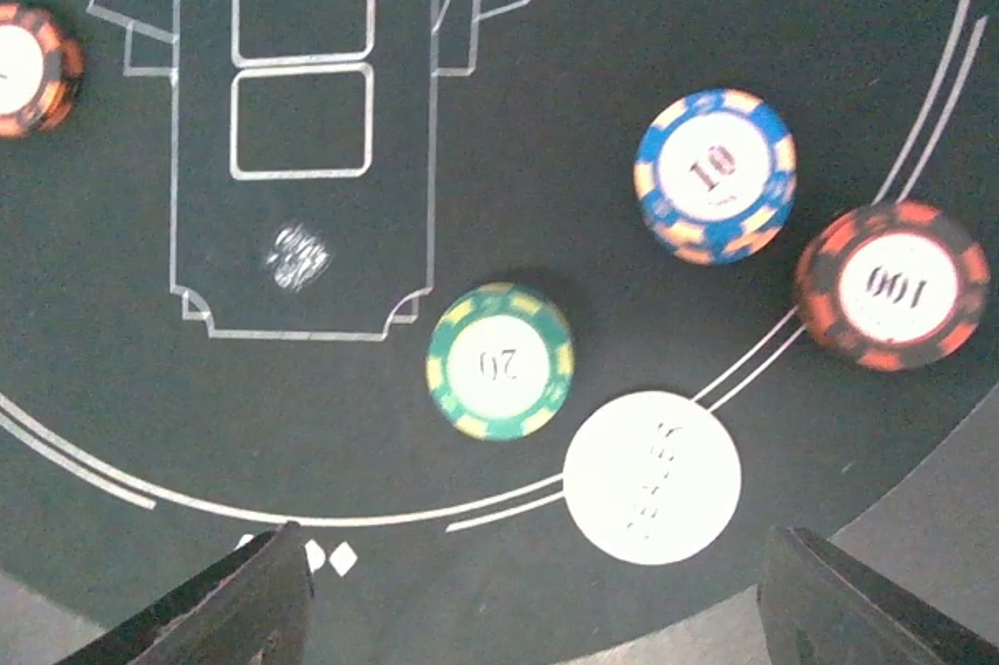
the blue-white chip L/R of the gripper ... right
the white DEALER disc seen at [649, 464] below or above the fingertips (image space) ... above
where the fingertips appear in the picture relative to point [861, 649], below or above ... above
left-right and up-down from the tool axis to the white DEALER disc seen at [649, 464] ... 3.3 centimetres right / 3.8 centimetres down
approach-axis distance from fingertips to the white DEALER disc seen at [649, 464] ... 7.5 centimetres
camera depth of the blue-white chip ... 16.9 centimetres
